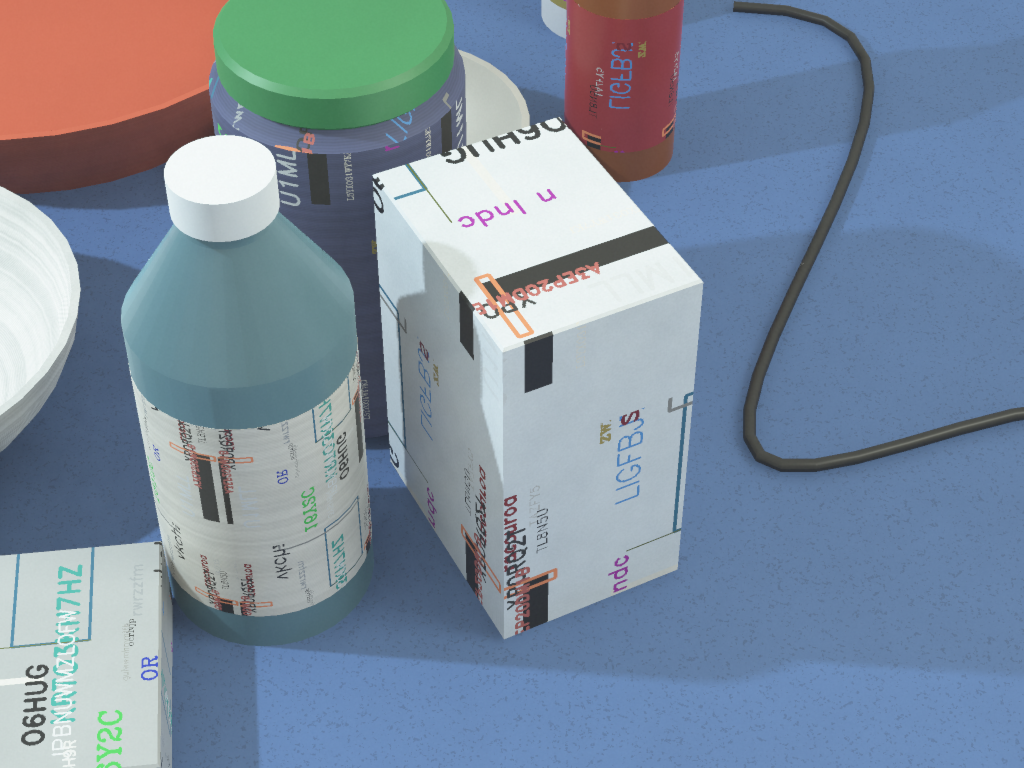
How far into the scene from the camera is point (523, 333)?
0.541m

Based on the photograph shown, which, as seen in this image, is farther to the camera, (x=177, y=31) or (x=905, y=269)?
(x=177, y=31)

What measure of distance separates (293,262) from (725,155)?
301 millimetres

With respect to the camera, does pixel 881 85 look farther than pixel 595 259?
Yes

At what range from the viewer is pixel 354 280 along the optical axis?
63.0 centimetres

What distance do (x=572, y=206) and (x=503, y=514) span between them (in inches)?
3.66

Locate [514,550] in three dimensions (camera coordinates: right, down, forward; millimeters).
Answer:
(1, 50, 597)

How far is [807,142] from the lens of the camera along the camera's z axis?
808 mm

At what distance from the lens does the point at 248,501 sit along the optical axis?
0.576 metres

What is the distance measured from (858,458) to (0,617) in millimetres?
288

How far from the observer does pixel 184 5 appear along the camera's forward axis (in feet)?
2.863

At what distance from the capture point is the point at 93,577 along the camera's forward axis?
607mm

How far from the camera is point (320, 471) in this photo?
57.9 centimetres

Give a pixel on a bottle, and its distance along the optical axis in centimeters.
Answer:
(250,405), 54.9 centimeters

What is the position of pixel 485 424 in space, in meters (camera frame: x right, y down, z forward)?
(-0.008, 0.012, 0.570)

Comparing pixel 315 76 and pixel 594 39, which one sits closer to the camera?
pixel 315 76

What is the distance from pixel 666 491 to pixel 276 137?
0.162 metres

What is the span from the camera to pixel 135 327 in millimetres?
554
